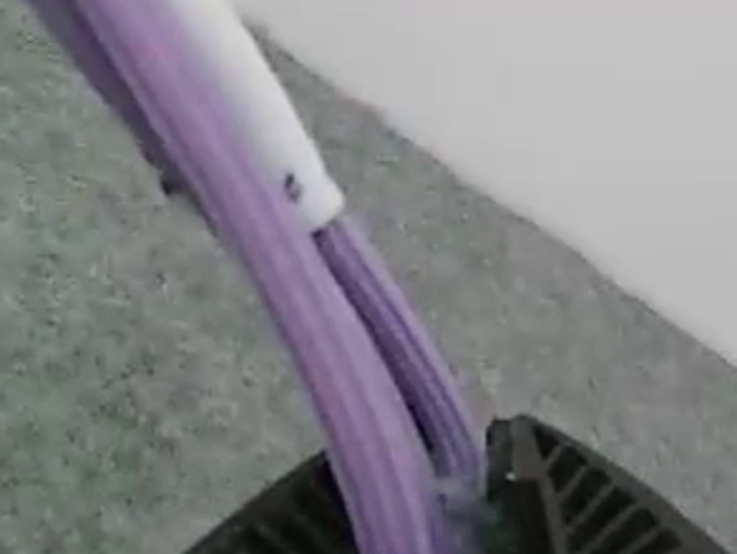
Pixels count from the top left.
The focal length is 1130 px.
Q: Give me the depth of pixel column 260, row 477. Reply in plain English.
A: Its depth is about 30.9 cm.
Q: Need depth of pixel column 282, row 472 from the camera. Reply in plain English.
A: That's 31.3 cm.
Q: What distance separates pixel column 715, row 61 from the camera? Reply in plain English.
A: Looks like 43.5 cm.
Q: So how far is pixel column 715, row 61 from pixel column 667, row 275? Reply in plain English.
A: Around 10.4 cm.
